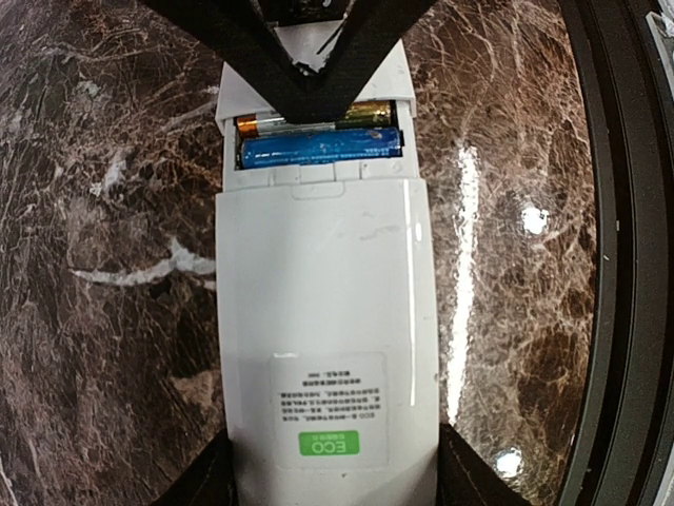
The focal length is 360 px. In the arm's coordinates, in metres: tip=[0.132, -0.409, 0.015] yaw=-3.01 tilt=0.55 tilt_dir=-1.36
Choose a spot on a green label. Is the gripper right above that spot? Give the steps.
Green label: at (329, 444)
Where the gripper would land: (336, 445)
Gap right in the image ≈ -0.001 m
Gap up in the image ≈ 0.006 m
Image right, in the arm's axes = (cos(yaw), sin(yaw)) = (cos(-3.01), sin(-3.01)) = (-0.991, -0.131)
Image up, in the arm's axes = (-sin(yaw), cos(yaw)) = (0.131, -0.991)
Move = gap right · image right + gap up · image up = -0.001 · (-0.991, -0.131) + 0.006 · (0.131, -0.991) = (0.002, -0.006) m
New position = tip + move = (0.132, -0.409) + (0.002, -0.006) = (0.134, -0.415) m
Distance to move = √(0.002² + (-0.006)²) = 0.006 m
Lined up (within 0.02 m)? 0.006 < 0.02, so yes
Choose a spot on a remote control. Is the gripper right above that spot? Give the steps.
Remote control: at (321, 316)
Where the gripper would land: (336, 445)
Gap right in the image ≈ -0.002 m
Gap up in the image ≈ 0.039 m
Image right, in the arm's axes = (cos(yaw), sin(yaw)) = (cos(-3.01), sin(-3.01)) = (-0.991, -0.131)
Image up, in the arm's axes = (-sin(yaw), cos(yaw)) = (0.131, -0.991)
Move = gap right · image right + gap up · image up = -0.002 · (-0.991, -0.131) + 0.039 · (0.131, -0.991) = (0.007, -0.038) m
New position = tip + move = (0.132, -0.409) + (0.007, -0.038) = (0.139, -0.447) m
Distance to move = √(0.007² + (-0.038)²) = 0.039 m
Lined up (within 0.02 m)? 0.039 ≥ 0.02, so no
